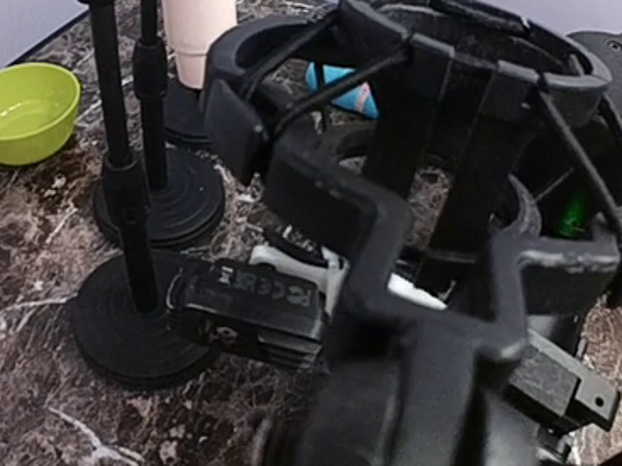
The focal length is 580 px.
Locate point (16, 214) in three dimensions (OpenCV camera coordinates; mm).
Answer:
(-243, -10, 440)

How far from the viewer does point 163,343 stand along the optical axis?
1.195 feet

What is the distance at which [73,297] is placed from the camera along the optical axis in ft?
1.30

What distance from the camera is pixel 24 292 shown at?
15.48 inches

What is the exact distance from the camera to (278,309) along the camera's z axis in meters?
0.19

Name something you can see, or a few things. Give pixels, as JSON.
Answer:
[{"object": "shock mount", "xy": [451, 83]}]

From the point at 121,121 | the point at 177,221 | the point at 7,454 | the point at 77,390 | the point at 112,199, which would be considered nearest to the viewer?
the point at 121,121

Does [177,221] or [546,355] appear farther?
[177,221]

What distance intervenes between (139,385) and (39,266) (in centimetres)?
13.2

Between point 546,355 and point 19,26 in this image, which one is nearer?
point 546,355

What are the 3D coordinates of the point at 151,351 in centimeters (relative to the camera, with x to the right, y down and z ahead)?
(-10.2, 7.7, 36.0)

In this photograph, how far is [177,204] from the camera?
0.45 m

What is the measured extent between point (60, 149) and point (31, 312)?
17.5 cm

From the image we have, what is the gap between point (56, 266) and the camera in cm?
41.3

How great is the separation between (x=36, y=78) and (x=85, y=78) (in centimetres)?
7.8

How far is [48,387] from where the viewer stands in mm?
349

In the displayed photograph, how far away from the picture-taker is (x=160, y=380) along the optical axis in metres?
0.35
